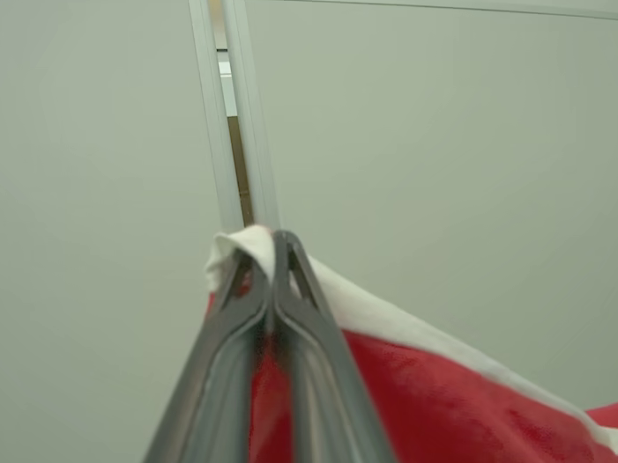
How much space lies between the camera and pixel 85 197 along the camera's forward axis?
0.489 meters

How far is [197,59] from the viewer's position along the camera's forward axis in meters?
0.560

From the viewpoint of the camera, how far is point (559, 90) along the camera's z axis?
0.836m

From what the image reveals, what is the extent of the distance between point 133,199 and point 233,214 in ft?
0.425

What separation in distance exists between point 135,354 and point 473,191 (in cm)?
58.1

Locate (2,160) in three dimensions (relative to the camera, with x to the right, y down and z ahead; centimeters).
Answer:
(-35.5, -8.3, 45.5)

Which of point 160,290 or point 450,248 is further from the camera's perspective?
point 450,248

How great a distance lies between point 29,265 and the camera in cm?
46.2

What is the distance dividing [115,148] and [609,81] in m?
0.920

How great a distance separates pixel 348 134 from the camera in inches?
26.01

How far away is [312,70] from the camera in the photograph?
0.641m

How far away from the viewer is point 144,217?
51.5 cm

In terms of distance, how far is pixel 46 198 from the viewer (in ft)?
1.546

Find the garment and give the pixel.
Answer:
(529,456)

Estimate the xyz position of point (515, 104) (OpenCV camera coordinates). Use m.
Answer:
(0.360, -0.225, 0.794)

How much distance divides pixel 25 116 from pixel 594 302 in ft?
3.125

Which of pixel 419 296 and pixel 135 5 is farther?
pixel 419 296

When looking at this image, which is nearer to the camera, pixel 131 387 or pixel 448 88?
pixel 131 387
